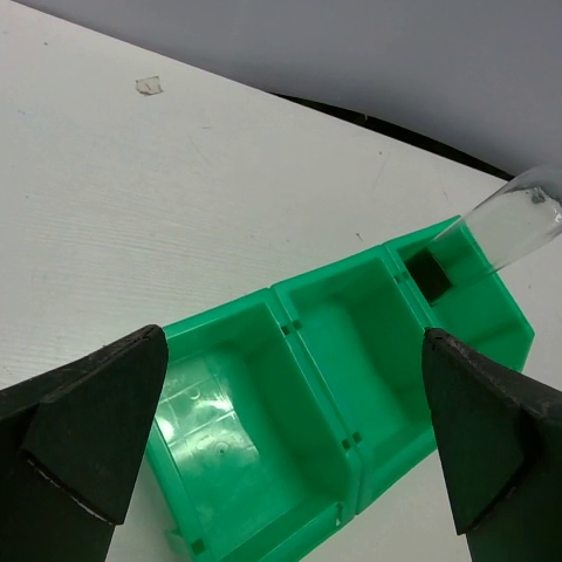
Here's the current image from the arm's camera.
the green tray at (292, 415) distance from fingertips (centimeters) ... 21.5
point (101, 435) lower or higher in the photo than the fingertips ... lower
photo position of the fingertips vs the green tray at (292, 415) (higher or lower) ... higher
